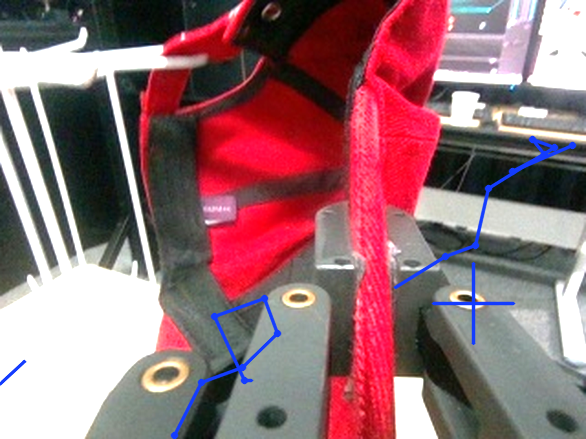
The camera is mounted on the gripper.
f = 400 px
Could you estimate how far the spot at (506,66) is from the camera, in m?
1.42m
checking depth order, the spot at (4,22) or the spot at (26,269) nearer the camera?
The spot at (4,22)
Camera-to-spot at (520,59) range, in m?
1.39m
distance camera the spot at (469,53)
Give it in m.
1.44m
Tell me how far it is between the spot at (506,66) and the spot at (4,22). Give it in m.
1.62m
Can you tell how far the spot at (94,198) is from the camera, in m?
1.71m
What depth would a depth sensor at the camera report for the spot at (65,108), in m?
1.53m
